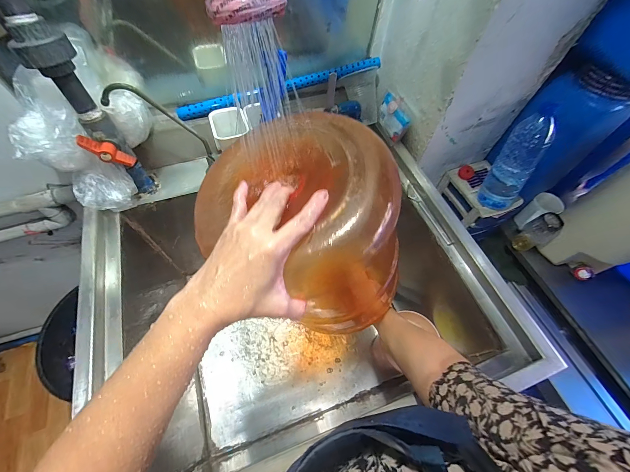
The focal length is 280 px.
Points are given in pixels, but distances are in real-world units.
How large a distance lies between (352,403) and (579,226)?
2.915 feet

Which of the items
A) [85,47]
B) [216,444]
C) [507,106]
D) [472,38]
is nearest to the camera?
[472,38]

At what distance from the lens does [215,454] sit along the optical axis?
27.42 inches

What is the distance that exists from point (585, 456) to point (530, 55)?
629 mm

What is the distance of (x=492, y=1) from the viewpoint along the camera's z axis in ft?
1.352

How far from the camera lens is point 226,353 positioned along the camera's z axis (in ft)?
2.686

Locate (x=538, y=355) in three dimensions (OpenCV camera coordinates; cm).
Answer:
(37.1, 20.0, 45.9)

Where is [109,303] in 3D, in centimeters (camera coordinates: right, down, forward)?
(-36.4, 12.1, 48.9)

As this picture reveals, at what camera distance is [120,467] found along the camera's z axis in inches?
7.56

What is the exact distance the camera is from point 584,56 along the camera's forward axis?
0.576 m

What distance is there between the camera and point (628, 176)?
654 millimetres

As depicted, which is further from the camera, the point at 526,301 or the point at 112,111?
the point at 526,301

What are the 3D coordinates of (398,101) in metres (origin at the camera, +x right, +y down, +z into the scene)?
(0.200, -0.321, 0.658)

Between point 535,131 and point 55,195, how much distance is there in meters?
1.117

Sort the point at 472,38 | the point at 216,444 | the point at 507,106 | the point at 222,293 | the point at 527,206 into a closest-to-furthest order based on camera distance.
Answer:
the point at 222,293, the point at 472,38, the point at 507,106, the point at 216,444, the point at 527,206

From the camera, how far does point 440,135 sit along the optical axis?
2.066 feet

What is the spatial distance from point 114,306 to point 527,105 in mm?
980

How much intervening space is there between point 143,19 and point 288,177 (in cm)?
122.5

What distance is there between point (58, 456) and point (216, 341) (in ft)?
2.246

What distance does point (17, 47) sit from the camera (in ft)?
1.265

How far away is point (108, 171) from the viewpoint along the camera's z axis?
0.544 meters

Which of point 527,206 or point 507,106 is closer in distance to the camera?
point 507,106

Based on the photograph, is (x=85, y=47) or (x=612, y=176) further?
(x=612, y=176)
